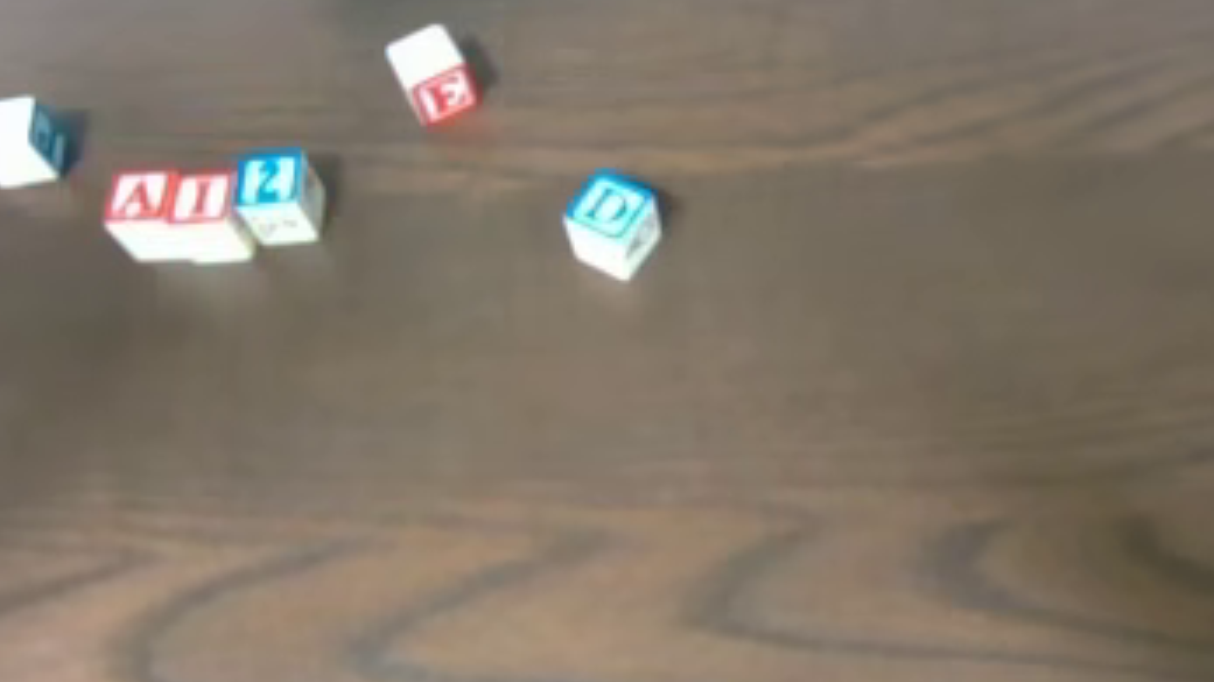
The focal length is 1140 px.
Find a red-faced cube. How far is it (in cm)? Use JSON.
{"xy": [421, 54], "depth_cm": 54.1}
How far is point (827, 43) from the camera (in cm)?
56.3
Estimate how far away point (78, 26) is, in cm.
61.1
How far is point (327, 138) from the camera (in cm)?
56.3
